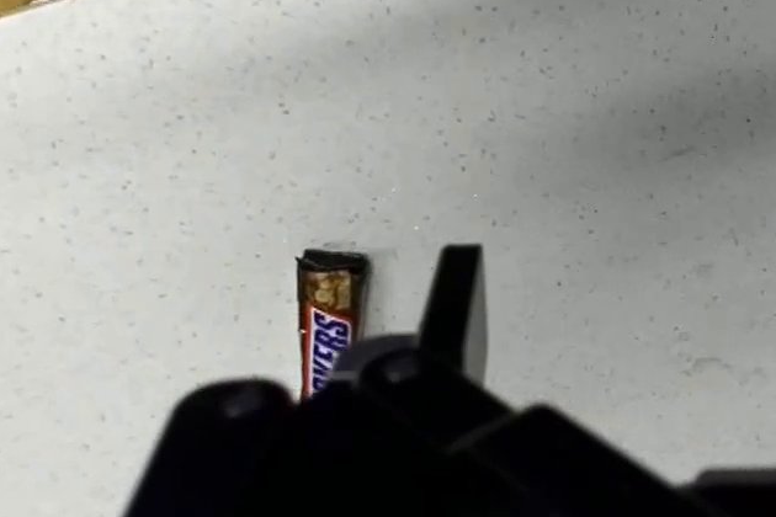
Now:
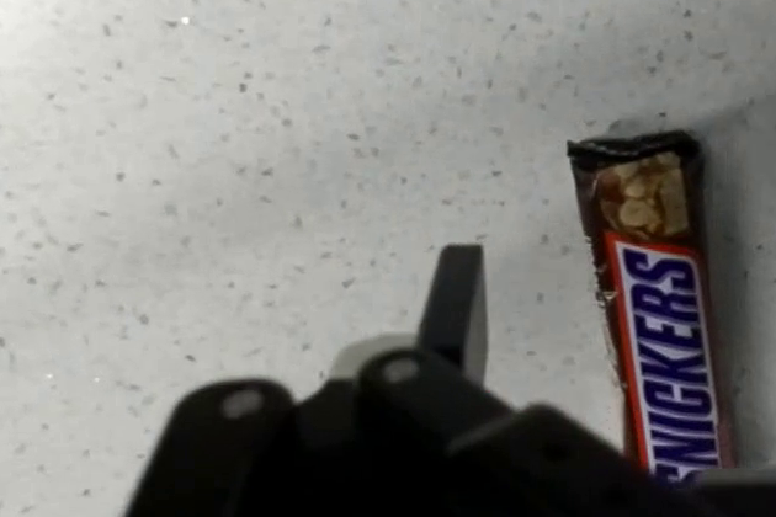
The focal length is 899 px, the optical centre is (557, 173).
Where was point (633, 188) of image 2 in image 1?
[324, 284]
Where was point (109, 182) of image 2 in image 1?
[34, 222]
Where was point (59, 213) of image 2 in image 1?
[1, 233]
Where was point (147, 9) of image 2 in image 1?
[77, 140]
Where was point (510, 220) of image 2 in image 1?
[260, 281]
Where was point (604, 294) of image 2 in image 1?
[301, 330]
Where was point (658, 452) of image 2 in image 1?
hidden
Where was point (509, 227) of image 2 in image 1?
[259, 284]
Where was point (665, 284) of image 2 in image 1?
[332, 332]
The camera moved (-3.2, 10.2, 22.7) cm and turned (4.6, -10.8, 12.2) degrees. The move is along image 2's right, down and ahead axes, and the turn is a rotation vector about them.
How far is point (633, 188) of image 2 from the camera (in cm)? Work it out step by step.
Same point in image 1: (324, 284)
Lens distortion: small
With the camera's turn undone = (324, 284) rotated by (-4.6, 10.8, -12.2) degrees = (531, 382)
Parallax in y = 382 - 188 = 194 px
Pixels from centre = 382 - 173 = 209 px
Depth = (focal length * move down - pixels from centre * move ahead) / parallax = (899 * 10.2 - 209 * 22.7) / 194 = (9169.8 - 4744.3) / 194 = 4425.5 / 194 = 22.8 cm
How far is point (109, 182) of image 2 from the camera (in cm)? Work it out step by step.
Same point in image 1: (34, 222)
Lens distortion: small
With the camera's turn undone = (34, 222) rotated by (-4.6, 10.8, -12.2) degrees = (262, 372)
Parallax in y = 372 - 182 = 190 px
Pixels from centre = 372 - 173 = 199 px
Depth = (focal length * move down - pixels from centre * move ahead) / parallax = (899 * 10.2 - 199 * 22.7) / 190 = (9169.8 - 4517.3) / 190 = 4652.5 / 190 = 24.5 cm
